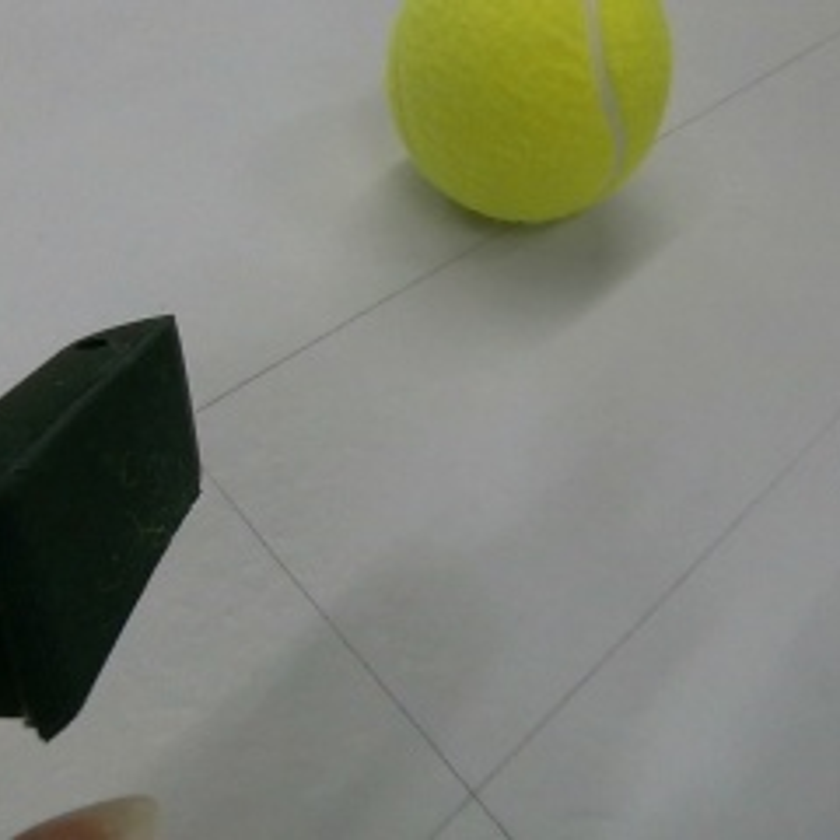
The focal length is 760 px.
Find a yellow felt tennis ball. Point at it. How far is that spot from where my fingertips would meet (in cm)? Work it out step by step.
Where the fingertips would meet: pixel (509, 387), depth ≈ 10.8 cm
Yellow felt tennis ball: pixel (530, 78), depth ≈ 15.2 cm
Forward = object depth - fingertip depth = 15.2 - 10.8 = 4.4 cm
Right of the fingertips ≈ 0.6 cm
Down from the fingertips ≈ -6.4 cm
Straight-line distance = sqrt(forward^2 + right^2 + down^2) = sqrt(4.4^2 + 0.6^2 + (-6.4)^2) = 7.8 cm
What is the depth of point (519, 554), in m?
0.148
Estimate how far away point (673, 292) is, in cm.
19.2
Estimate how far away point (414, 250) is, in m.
0.190
